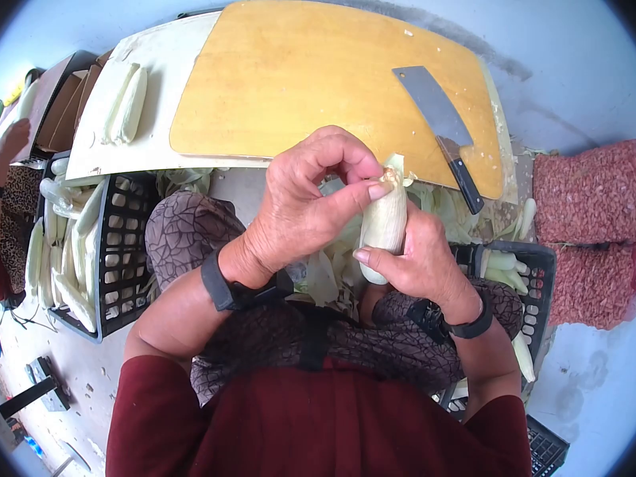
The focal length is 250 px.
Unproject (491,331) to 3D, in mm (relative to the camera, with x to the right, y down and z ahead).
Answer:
(205, 110, 220)

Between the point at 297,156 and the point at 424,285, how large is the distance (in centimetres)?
15.7

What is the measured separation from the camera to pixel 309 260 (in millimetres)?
598

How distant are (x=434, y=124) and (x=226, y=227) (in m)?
0.361

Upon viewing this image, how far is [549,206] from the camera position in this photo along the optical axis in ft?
1.877

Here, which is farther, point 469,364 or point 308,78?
point 308,78

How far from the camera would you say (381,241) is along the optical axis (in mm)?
224

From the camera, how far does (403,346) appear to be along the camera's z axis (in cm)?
33.3

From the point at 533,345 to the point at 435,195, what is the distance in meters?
0.536

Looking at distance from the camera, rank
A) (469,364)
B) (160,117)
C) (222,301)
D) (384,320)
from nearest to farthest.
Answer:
1. (222,301)
2. (469,364)
3. (160,117)
4. (384,320)

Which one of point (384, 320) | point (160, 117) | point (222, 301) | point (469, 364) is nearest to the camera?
point (222, 301)

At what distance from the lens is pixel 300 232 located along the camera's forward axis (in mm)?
166

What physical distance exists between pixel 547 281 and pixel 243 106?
2.657 ft

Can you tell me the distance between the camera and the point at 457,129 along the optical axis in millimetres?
354

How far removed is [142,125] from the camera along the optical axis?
307 millimetres

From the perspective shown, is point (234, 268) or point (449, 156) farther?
point (449, 156)

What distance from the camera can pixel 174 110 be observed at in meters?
0.318

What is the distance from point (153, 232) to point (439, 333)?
34.3cm

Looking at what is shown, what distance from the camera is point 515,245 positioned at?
0.413m

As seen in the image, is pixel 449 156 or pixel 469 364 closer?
pixel 469 364

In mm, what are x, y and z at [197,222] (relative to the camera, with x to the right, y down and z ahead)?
(-123, -16, 227)

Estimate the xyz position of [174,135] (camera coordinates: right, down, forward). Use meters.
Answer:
(-0.219, -0.157, 0.302)

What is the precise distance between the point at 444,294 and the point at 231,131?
1.108ft
